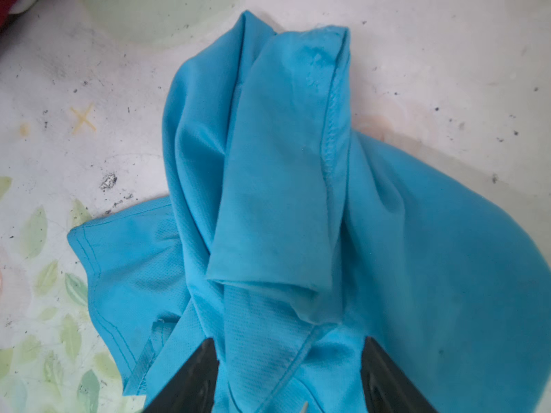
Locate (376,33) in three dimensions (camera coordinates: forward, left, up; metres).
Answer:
(0.169, -0.073, 0.117)

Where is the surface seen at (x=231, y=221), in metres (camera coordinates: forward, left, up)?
(0.119, 0.022, -0.008)

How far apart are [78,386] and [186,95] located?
0.836 ft

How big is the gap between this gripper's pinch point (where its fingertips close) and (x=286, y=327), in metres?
0.040

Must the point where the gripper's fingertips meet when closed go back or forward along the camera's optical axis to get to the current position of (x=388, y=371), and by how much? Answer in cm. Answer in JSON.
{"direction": "back", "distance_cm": 2.5}

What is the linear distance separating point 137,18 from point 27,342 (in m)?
0.293

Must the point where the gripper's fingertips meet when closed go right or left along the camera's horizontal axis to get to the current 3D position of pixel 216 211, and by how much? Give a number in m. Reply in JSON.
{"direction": "left", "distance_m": 0.041}

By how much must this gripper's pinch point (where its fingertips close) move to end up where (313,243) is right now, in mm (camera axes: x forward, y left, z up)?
(18, -14, 38)

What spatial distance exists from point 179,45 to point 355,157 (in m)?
0.176

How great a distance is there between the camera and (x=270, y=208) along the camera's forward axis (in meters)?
0.117

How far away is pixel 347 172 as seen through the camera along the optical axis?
0.125 m

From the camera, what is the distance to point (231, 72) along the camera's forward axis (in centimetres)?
15.4

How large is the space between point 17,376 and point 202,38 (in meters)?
0.335

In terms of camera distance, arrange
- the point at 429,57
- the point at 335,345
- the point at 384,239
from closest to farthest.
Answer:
the point at 384,239 → the point at 335,345 → the point at 429,57

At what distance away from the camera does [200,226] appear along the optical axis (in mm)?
145

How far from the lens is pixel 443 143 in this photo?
0.509 feet

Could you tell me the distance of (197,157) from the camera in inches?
5.66

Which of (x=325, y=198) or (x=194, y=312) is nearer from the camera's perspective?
(x=325, y=198)

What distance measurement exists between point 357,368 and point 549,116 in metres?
0.195

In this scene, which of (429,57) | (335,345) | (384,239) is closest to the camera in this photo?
(384,239)

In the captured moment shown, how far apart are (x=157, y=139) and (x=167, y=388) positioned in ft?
0.604

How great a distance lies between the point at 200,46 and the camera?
19.8 cm

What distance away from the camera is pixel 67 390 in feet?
0.697

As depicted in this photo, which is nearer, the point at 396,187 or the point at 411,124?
the point at 396,187

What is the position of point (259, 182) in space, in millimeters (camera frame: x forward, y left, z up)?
(122, 8, 11)

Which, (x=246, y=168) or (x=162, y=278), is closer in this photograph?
(x=246, y=168)

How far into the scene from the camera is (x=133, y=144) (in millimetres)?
208
